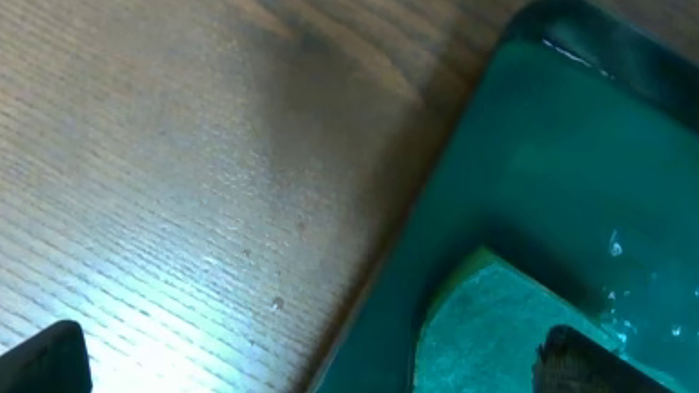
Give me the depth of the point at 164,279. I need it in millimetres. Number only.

243

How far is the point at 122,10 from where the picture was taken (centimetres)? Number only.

23.8

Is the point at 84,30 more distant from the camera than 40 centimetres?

no

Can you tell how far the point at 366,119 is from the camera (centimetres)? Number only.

25.2

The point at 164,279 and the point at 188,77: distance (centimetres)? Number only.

8.4

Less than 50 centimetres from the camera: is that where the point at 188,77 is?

yes

